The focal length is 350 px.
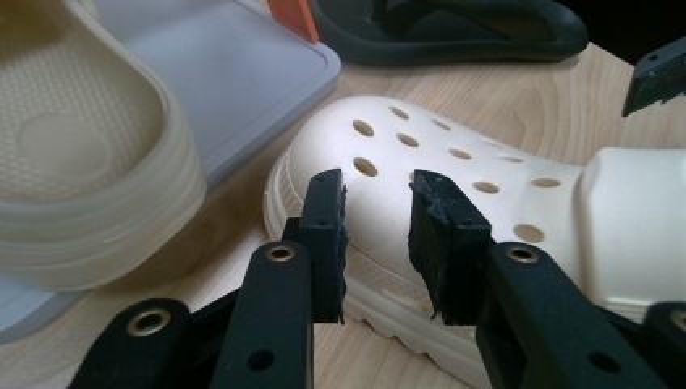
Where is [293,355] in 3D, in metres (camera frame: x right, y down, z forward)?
(-0.007, 0.022, 0.048)

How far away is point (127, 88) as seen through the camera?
139 mm

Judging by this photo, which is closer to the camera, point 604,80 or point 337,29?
point 337,29

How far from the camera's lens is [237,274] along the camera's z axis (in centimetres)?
16.5

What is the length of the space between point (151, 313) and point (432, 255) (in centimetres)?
5.9

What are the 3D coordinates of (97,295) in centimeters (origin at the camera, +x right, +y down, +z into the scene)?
(-10.4, 4.3, 14.8)

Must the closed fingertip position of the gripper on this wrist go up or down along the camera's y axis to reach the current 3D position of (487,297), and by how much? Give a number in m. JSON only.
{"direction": "down", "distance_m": 0.019}

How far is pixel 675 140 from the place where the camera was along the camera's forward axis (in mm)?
315

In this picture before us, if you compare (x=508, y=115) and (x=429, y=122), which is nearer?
(x=429, y=122)

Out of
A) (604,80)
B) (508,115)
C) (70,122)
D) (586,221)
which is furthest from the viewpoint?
(604,80)

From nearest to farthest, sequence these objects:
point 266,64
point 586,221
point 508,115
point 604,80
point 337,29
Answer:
point 586,221 < point 266,64 < point 337,29 < point 508,115 < point 604,80

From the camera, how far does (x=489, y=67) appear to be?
0.31 meters

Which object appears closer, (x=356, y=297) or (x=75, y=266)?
(x=75, y=266)

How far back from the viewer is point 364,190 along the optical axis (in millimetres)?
114

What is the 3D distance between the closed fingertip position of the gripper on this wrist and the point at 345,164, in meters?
0.02

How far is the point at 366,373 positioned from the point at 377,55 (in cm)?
21.1

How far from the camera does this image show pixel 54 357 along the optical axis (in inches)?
5.25

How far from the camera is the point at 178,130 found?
12.6 centimetres

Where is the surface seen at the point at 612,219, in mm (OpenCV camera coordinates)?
(96, 9, 125)

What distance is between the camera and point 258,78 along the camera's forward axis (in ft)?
0.73

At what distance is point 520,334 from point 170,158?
11.6 cm

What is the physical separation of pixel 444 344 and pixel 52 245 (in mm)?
142

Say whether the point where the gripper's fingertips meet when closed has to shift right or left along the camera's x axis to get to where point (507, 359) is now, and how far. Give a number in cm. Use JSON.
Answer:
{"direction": "right", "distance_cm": 2.1}

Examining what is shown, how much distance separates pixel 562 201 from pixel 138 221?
14.5 cm

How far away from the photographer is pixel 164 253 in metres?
0.16

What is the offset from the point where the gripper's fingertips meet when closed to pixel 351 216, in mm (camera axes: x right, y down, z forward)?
(-7, 5, 3)

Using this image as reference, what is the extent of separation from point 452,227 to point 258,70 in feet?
0.62
